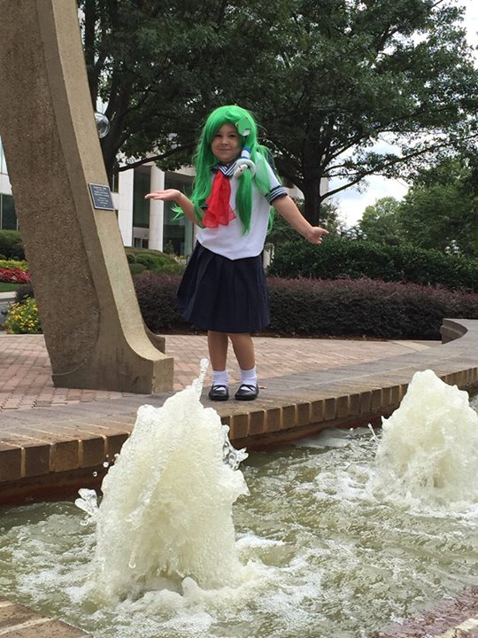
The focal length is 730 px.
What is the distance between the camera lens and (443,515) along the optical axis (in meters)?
2.54

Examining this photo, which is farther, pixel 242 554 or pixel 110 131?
pixel 110 131

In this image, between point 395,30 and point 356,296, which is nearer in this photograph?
point 356,296

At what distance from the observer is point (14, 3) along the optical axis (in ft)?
15.6

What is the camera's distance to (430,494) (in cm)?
273

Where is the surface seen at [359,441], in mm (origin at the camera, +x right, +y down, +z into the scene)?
(615, 624, 3727)

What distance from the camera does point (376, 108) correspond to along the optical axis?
48.7 ft

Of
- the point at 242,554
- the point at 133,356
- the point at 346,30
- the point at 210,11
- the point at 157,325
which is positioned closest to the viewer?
the point at 242,554

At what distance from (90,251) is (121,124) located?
35.6 ft

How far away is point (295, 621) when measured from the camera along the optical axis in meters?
1.64

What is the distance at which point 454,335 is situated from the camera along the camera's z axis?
8.87 meters

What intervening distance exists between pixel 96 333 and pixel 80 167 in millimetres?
1055

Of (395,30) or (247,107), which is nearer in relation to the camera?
(247,107)

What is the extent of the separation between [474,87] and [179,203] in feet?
52.7

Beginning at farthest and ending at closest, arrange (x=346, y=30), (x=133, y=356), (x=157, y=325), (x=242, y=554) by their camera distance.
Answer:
1. (x=346, y=30)
2. (x=157, y=325)
3. (x=133, y=356)
4. (x=242, y=554)

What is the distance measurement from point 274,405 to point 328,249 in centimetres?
1135

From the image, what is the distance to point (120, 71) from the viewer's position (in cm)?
1329

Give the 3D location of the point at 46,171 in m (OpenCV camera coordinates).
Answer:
(-1.25, -0.96, 4.76)

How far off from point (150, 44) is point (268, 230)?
8875 mm

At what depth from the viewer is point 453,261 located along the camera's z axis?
14898mm

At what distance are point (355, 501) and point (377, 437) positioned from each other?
1258 millimetres

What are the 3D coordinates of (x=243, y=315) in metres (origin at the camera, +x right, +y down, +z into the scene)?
(0.02, -0.02, 3.73)

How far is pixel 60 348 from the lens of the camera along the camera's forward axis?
4.85m
